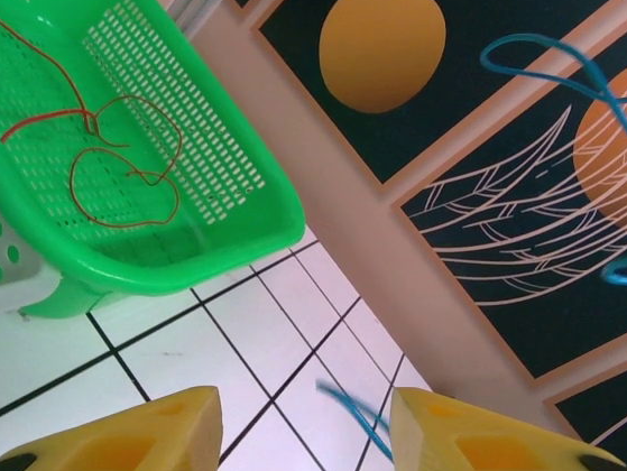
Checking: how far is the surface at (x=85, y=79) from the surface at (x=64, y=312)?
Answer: 28.0 cm
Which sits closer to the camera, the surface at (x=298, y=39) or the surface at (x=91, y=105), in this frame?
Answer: The surface at (x=91, y=105)
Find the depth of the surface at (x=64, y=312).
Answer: 25.0 cm
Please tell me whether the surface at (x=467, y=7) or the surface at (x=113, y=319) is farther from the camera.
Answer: The surface at (x=467, y=7)
